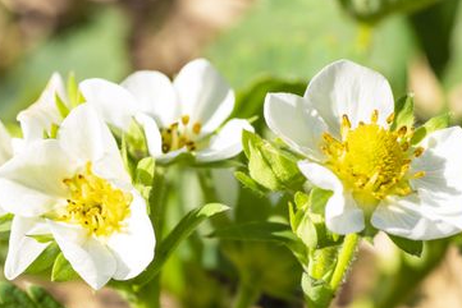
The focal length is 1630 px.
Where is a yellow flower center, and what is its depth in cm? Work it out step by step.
Location: (373, 159)
Edge pixels: (323, 138), (420, 177)
Size in pixels = √((420 - 323)² + (177 - 138)²) = 105 px
Actual size ≈ 1.2 cm
Depth = focal length · actual size / size in pixels = 1630 · 1.2 / 105 = 18.6 cm
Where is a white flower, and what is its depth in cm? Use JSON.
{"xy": [374, 157], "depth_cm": 19.2}
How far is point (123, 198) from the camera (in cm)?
19.7
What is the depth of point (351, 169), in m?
0.193
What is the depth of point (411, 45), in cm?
30.3
